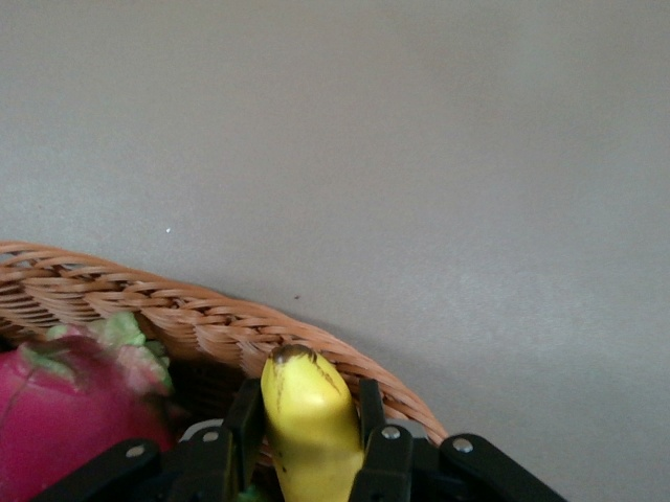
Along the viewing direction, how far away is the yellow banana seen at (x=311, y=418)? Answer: Roughly 12.9 cm from the viewpoint.
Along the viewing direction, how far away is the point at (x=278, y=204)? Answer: Roughly 23.8 cm from the viewpoint.
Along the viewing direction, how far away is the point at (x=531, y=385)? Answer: Roughly 23.1 cm from the viewpoint.
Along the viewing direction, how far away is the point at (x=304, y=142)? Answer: Roughly 24.4 cm from the viewpoint.
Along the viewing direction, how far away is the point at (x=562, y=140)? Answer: Roughly 25.2 cm from the viewpoint.
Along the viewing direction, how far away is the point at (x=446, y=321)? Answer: Roughly 23.4 cm from the viewpoint.
